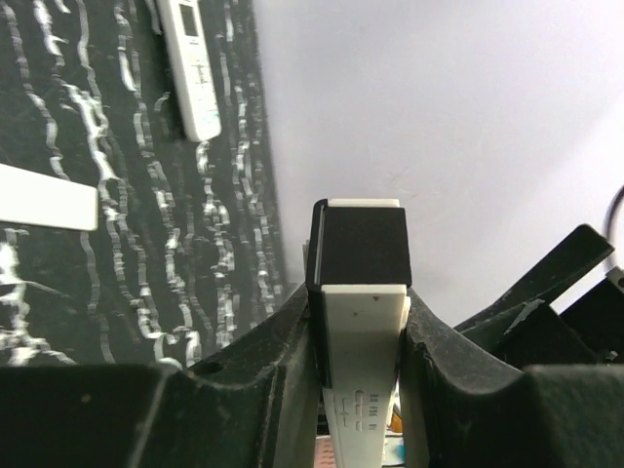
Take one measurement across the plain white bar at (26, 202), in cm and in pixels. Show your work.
True span ≈ 2.8 cm
Endpoints: (25, 223), (30, 171)
Span in pixels = √((30 - 25)² + (223 - 171)²) = 52 px
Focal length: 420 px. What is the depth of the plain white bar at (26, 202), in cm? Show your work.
Distance from the camera = focal length × true span / span in pixels = 420 × 2.8 / 52 = 22.6 cm
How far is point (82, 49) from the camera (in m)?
0.27
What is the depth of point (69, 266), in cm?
25.5
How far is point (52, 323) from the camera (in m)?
0.24
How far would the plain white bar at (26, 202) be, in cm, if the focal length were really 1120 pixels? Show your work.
Distance from the camera = focal length × true span / span in pixels = 1120 × 2.8 / 52 = 60.3 cm
